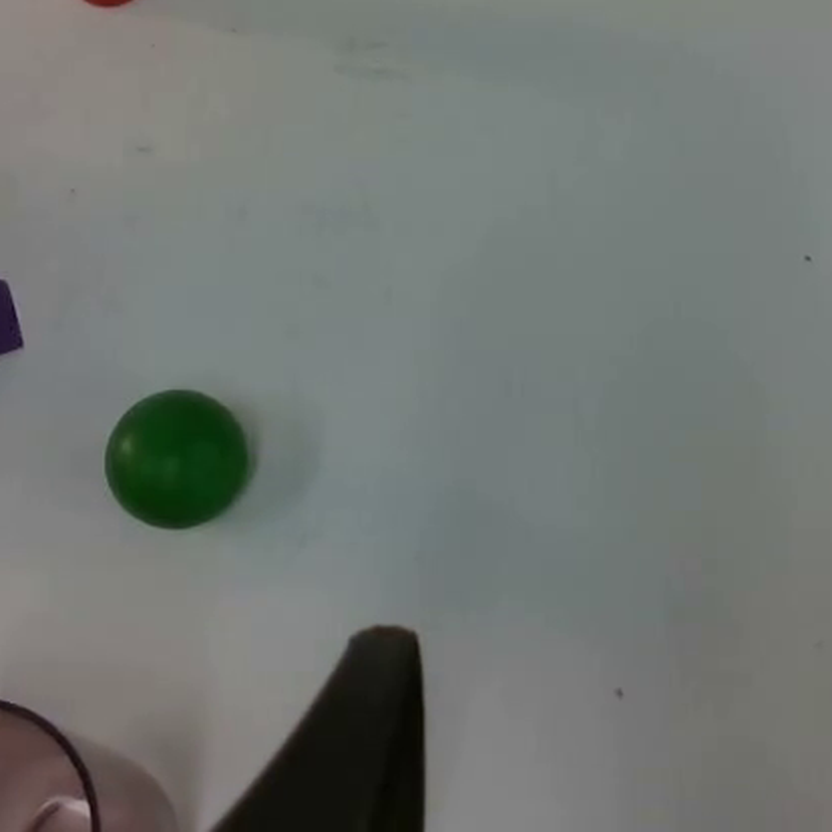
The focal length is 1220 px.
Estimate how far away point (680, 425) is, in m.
0.42
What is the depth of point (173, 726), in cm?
38.3
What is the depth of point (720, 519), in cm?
40.7
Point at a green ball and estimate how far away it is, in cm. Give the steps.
Pixel: (179, 449)
Edges: (128, 509), (226, 410)
Size in pixels = sqrt((226 - 128)^2 + (509 - 410)^2) = 139 px
Real size ≈ 4.3 cm
Depth = focal length * real size / size in pixels = 1220 * 4.3 / 139 = 37.7 cm
